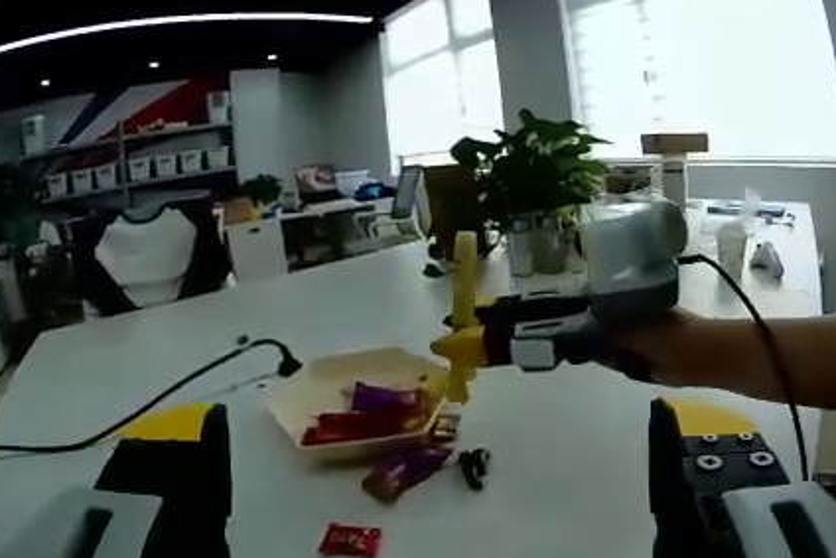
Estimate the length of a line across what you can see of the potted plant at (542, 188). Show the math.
Physical size ≈ 29.0 cm
Edges: (488, 217), (596, 160)
Size in the image = √((596 − 488)² + (217 − 160)²) = 122 px
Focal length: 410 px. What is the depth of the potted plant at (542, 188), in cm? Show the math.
Depth = focal length × physical size / size in the image = 410 × 29.0 / 122 = 97.5 cm
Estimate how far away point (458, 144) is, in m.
0.996
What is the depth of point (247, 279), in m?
2.577
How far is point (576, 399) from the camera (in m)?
0.404
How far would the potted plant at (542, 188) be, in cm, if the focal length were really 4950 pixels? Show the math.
Depth = focal length × physical size / size in the image = 4950 × 29.0 / 122 = 1176.6 cm
